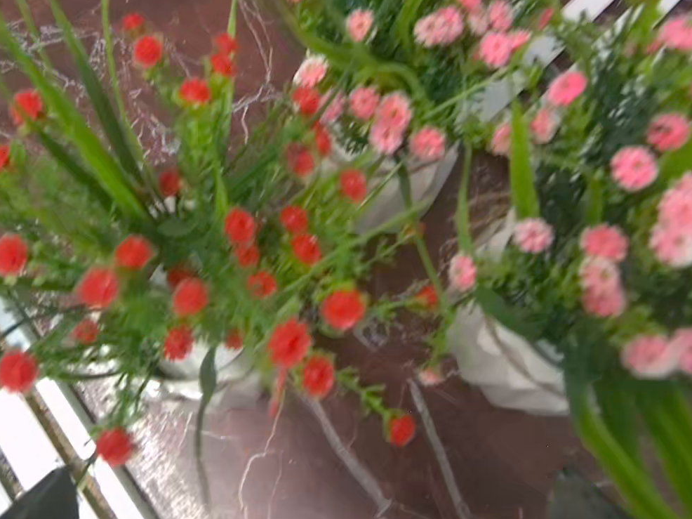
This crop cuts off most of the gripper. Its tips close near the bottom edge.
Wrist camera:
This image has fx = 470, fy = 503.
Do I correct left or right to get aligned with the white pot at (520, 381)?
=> Right
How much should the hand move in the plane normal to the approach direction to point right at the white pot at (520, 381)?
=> Right by 88 millimetres / down by 58 millimetres
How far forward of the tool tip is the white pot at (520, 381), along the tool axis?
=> 90 millimetres
